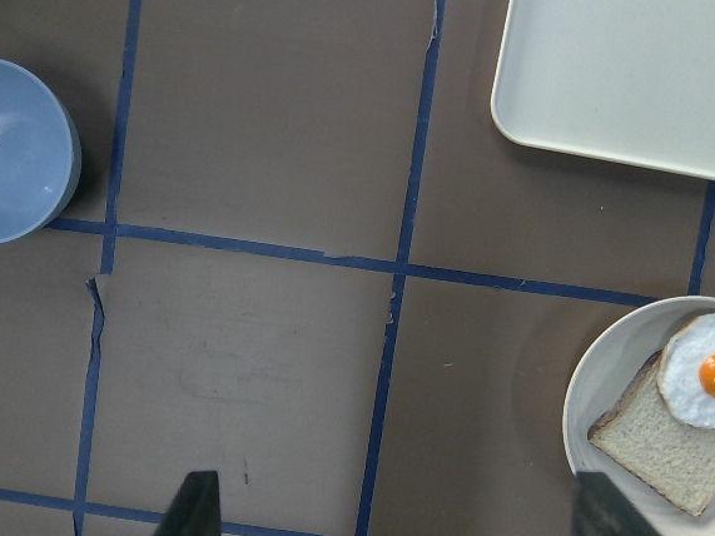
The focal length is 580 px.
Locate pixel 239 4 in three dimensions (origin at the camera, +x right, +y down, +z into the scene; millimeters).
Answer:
(-94, -211, 466)

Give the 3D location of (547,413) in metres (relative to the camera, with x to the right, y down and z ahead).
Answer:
(0.159, 0.122, 0.486)

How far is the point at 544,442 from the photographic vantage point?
1.599 ft

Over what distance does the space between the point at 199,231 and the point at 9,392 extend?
0.695ft

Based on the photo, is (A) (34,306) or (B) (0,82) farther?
(A) (34,306)

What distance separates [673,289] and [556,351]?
0.107 m

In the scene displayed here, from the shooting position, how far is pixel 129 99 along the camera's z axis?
469 millimetres

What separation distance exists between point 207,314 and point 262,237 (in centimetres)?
7.9

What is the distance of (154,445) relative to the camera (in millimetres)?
484

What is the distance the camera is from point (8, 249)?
0.474 meters

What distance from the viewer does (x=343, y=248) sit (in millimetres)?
477

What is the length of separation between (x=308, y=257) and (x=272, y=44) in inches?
6.82

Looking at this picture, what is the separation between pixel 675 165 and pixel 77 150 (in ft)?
1.536

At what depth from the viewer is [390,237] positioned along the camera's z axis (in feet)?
1.565

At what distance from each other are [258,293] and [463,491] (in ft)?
0.787

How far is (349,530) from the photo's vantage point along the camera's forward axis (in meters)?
0.489

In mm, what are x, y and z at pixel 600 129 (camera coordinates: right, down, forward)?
(195, -111, 472)

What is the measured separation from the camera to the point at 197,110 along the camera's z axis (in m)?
0.470

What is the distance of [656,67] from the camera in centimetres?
47.0
